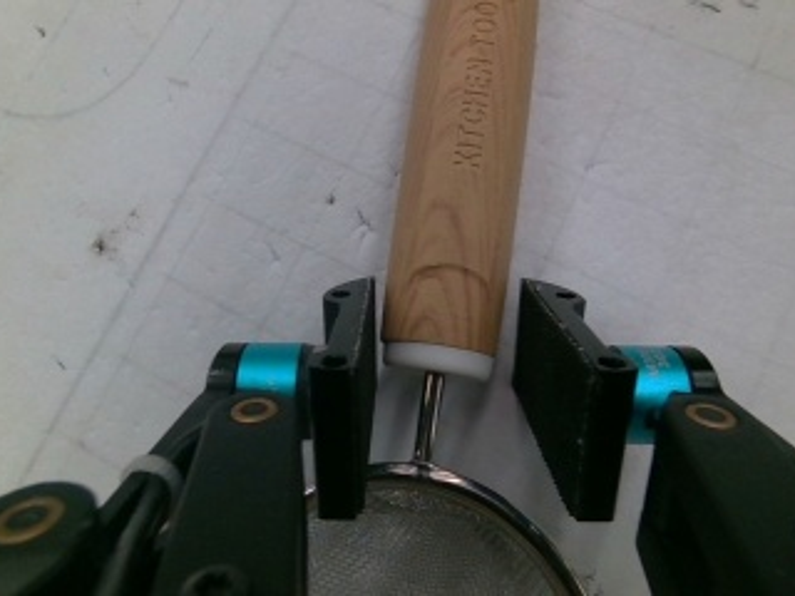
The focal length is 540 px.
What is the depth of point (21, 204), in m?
0.12
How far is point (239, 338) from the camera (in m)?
0.12
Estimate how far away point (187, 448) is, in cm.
6.7
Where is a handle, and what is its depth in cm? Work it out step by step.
Pixel: (463, 187)
Edges: (402, 175), (518, 191)
Size in pixels = sqrt((518 - 402)^2 + (191 - 175)^2) = 117 px
Real size: about 2.0 cm
Depth = focal length * real size / size in pixels = 540 * 2.0 / 117 = 9.2 cm
